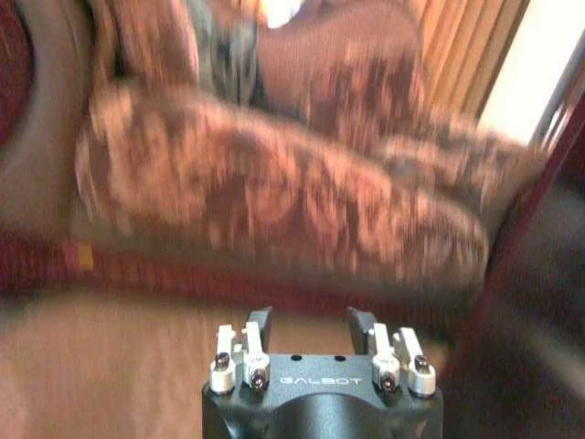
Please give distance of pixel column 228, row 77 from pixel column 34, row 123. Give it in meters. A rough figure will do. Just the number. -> 0.61
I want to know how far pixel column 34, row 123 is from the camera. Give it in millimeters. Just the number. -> 577
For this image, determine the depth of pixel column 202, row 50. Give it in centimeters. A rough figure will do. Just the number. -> 109
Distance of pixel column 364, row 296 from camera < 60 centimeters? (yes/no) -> no
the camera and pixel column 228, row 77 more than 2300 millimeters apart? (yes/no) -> no
